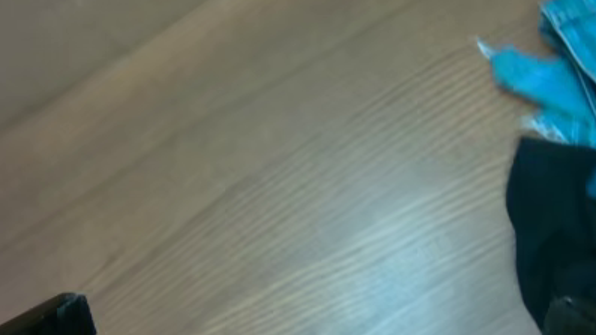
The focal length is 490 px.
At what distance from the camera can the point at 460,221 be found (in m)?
0.46

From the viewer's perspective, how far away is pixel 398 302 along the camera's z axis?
45.4 centimetres

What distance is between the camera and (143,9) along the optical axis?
24.52 inches

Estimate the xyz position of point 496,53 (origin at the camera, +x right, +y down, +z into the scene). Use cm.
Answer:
(20.7, -11.9, 49.4)

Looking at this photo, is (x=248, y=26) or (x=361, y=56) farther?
(x=248, y=26)

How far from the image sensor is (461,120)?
488 mm

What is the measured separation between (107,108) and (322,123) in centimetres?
29.3

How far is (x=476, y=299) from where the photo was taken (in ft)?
1.42

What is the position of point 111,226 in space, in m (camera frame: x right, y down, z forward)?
(-0.216, 0.068, 0.578)

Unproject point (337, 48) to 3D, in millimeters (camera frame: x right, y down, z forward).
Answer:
(46, -138, 561)

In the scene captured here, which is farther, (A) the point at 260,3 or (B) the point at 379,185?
(A) the point at 260,3

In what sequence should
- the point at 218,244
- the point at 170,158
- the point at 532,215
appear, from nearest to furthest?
the point at 532,215 → the point at 218,244 → the point at 170,158

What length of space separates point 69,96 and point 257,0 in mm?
286

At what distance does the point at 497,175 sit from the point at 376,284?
15.7 cm

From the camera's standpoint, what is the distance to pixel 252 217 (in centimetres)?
52.6

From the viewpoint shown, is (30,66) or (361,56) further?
(30,66)

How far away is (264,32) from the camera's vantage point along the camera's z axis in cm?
60.0

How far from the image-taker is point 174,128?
595 millimetres

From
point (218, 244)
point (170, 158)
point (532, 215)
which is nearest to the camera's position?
point (532, 215)

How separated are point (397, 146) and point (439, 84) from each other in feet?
0.27

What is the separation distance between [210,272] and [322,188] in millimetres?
146

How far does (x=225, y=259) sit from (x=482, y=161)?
0.919 ft

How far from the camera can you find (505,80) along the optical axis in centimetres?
46.9
